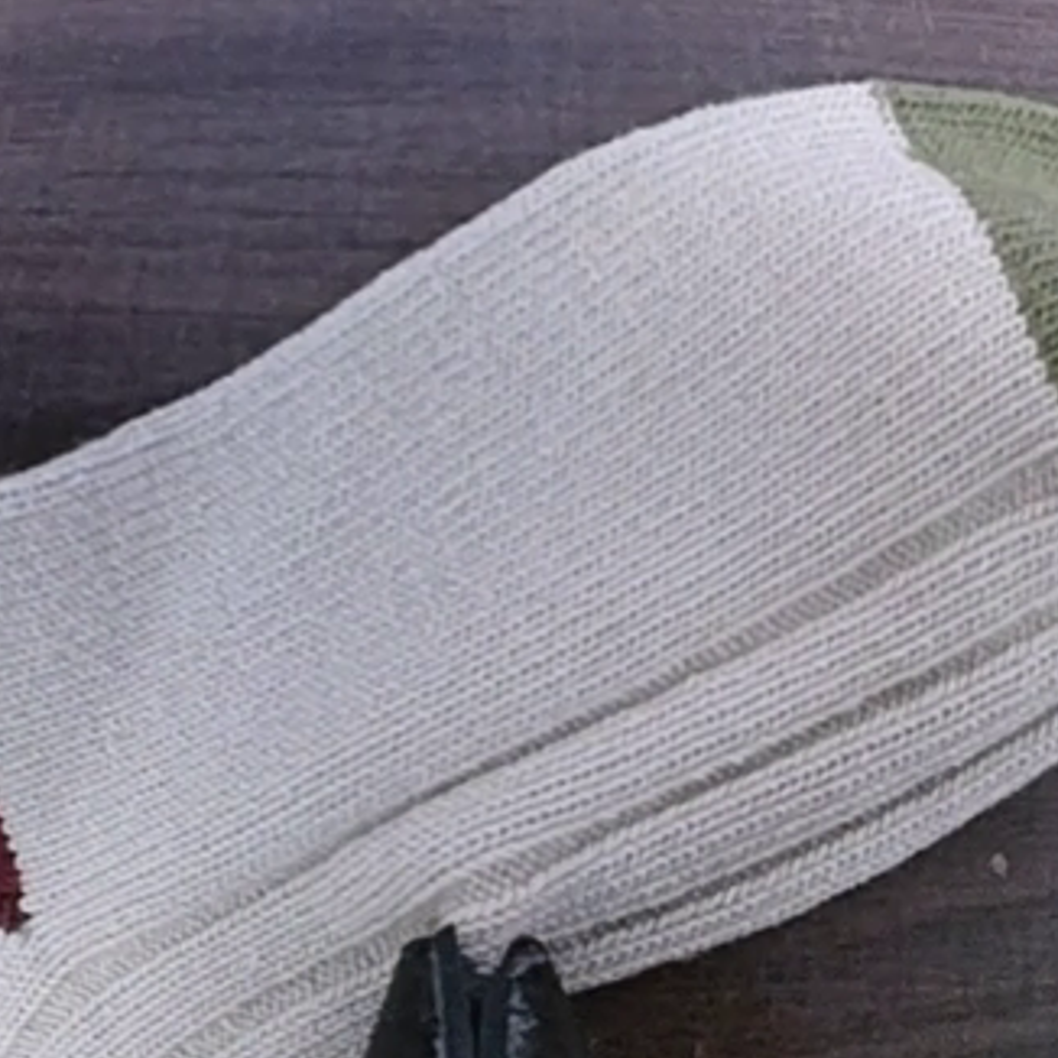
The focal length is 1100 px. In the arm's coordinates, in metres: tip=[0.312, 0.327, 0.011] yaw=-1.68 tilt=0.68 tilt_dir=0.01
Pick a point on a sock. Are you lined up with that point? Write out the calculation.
Sock: pixel (738, 507)
Going straight down, the gripper lands at: (482, 974)
Error right in the picture ≈ 0.024 m
Error up in the picture ≈ 0.043 m
Picture right, in the arm's axes = (cos(yaw), sin(yaw)) = (cos(-1.68), sin(-1.68)) = (-0.109, -0.994)
Picture up, in the arm's axes = (-sin(yaw), cos(yaw)) = (0.994, -0.109)
Move = error right * picture right + error up * picture up = 0.024 * (-0.109, -0.994) + 0.043 * (0.994, -0.109) = (0.040, -0.029) m
New position = tip + move = (0.312, 0.327) + (0.040, -0.029) = (0.352, 0.298) m
Length of the move = sqrt(0.040^2 + (-0.029)^2) = 0.049 m
Lined up (within 0.02 m)? 0.049 >= 0.02, so no
